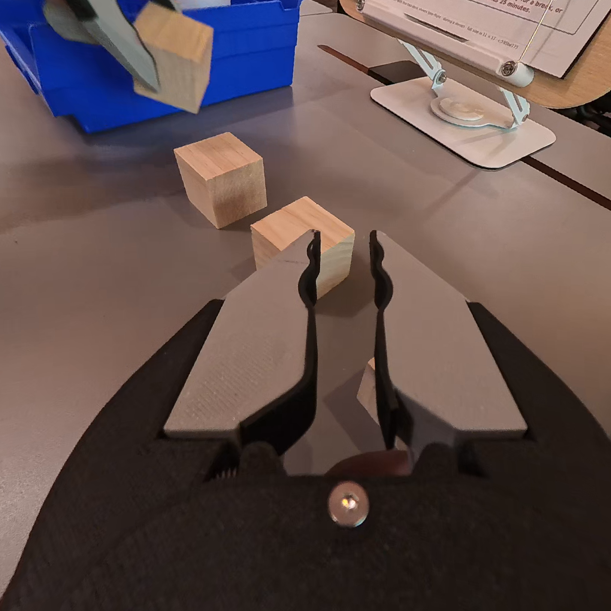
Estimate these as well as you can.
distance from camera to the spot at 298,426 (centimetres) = 7.7
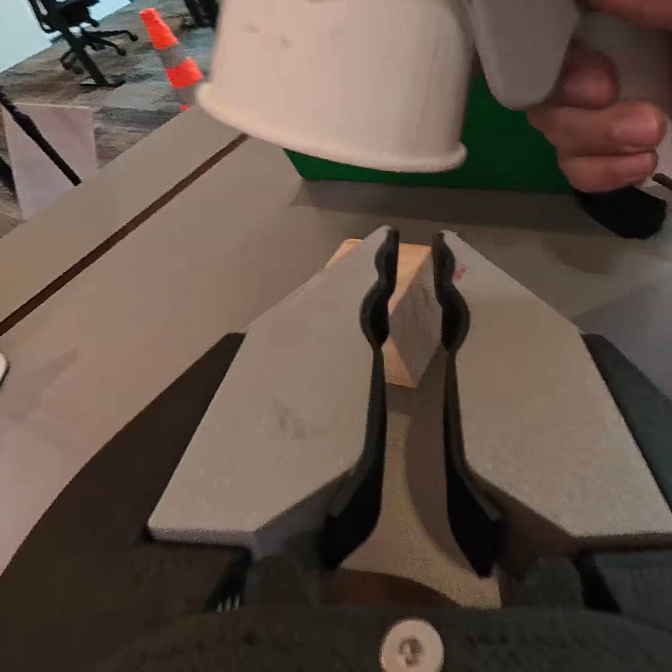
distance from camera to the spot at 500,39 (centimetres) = 12.5
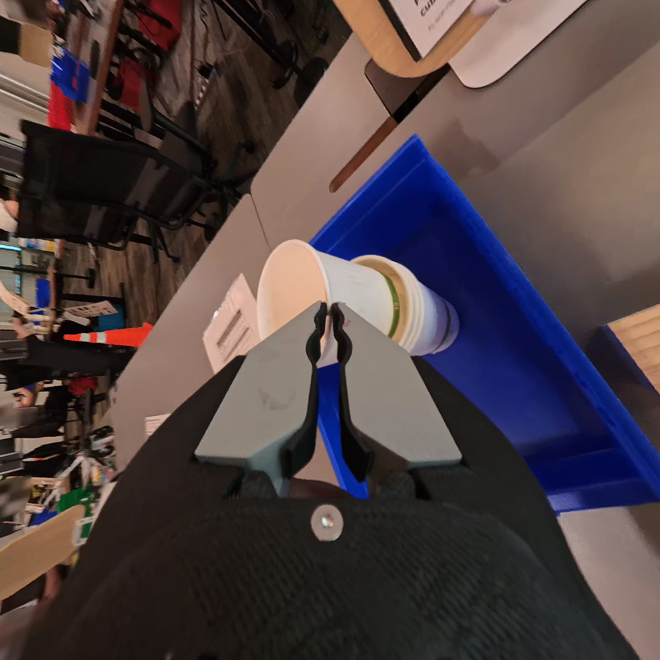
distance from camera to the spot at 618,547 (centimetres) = 21.4
